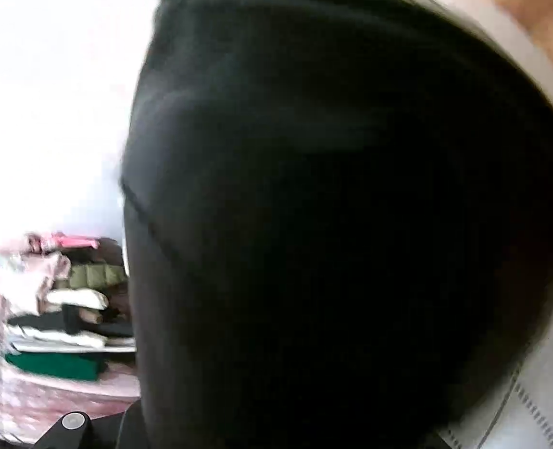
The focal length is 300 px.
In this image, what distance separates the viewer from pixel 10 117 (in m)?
0.86

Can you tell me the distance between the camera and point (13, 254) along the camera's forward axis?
4.673 ft

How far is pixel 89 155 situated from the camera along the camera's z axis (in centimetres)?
120.6

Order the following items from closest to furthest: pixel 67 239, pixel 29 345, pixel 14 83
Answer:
1. pixel 14 83
2. pixel 29 345
3. pixel 67 239

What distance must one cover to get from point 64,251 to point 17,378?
0.97 metres

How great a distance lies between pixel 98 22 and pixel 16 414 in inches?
88.09

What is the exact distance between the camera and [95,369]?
1.47 metres

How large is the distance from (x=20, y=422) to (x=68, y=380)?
0.53 meters

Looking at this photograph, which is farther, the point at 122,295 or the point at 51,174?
the point at 122,295

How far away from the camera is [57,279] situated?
148.1 centimetres

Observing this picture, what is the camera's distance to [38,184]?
121.3 cm

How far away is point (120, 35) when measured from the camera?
0.82m

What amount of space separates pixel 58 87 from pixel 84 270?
120.7cm

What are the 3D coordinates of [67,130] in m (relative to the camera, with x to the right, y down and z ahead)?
(-0.906, -0.459, 1.048)

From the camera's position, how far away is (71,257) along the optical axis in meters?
1.69

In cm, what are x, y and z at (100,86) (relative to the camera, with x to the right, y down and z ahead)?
(-67.6, -58.3, 95.9)

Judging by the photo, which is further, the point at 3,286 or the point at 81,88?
the point at 3,286
